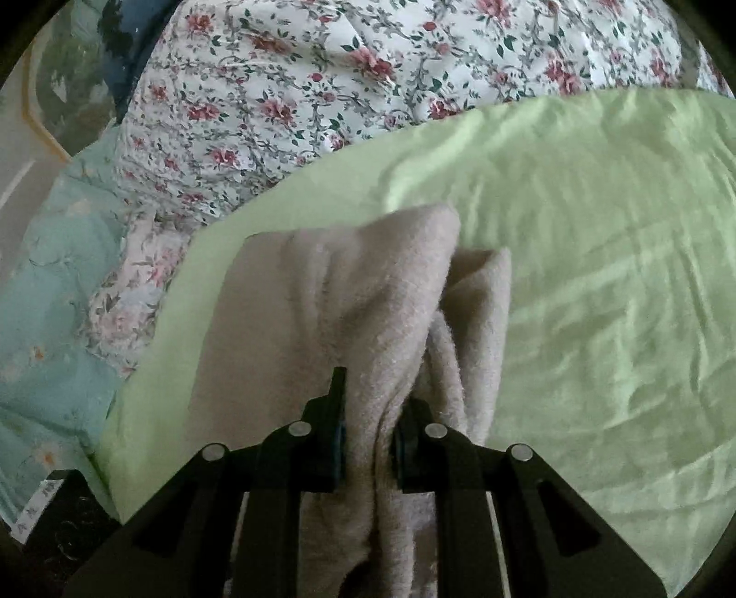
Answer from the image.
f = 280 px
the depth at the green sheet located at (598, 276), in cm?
It's about 12.3 centimetres away.
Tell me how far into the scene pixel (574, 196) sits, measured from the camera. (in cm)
15.0 centimetres from the camera.
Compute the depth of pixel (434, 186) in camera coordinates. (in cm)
It's 23.4 centimetres away.
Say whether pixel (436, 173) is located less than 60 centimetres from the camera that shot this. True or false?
true
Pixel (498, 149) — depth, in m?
Looks like 0.210 metres.
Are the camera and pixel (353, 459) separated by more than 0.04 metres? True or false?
true
